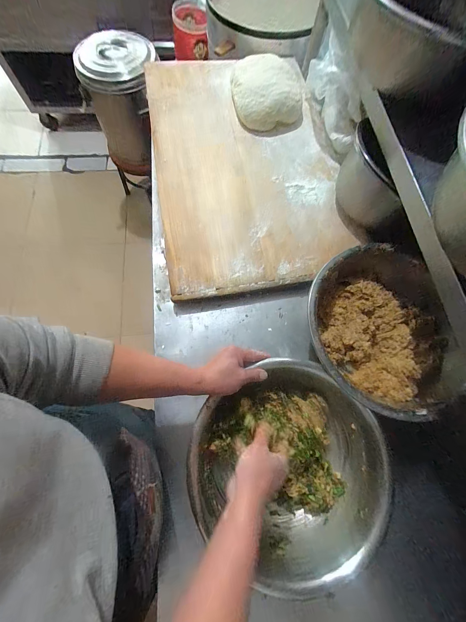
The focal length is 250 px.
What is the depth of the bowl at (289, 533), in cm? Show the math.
Opposite edges: (289, 358), (289, 599)
True span ≈ 46.0 cm
Apparent span = 599 - 358 = 241 px
Depth = focal length * true span / apparent span = 250 * 46.0 / 241 = 47.7 cm
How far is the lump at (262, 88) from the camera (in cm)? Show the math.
Opposite edges: (266, 53), (266, 132)
True span ≈ 24.3 cm
Apparent span = 132 - 53 = 79 px
Depth = focal length * true span / apparent span = 250 * 24.3 / 79 = 76.9 cm
